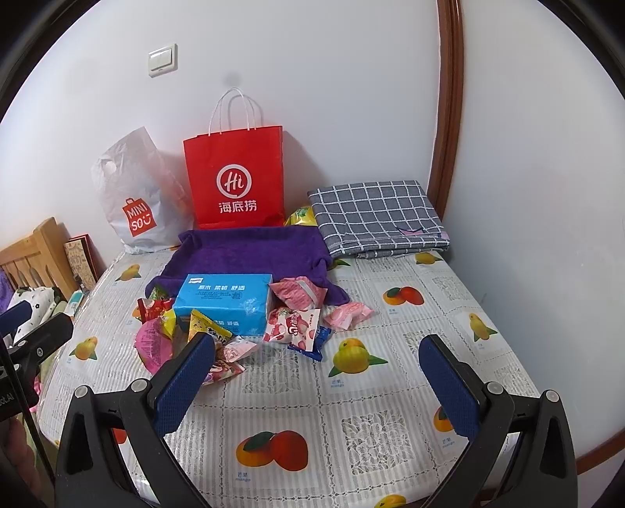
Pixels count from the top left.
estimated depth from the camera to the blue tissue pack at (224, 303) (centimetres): 33
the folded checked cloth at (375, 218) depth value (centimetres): 60
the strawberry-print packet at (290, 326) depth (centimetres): 32
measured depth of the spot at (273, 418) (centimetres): 25
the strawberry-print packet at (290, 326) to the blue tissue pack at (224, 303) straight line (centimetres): 10
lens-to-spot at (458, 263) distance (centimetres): 64
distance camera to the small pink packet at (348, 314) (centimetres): 36
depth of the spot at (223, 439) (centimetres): 22
